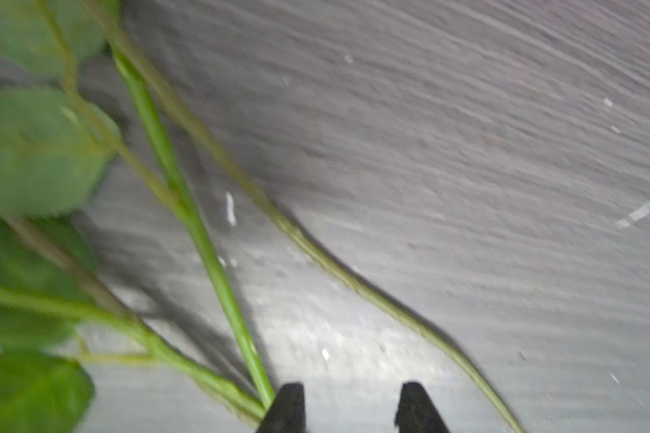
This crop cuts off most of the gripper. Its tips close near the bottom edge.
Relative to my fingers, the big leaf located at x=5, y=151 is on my left.
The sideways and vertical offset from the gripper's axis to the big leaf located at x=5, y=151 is 9.1 cm to the left and 5.4 cm up.
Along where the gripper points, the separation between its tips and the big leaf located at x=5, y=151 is 3.1 cm.
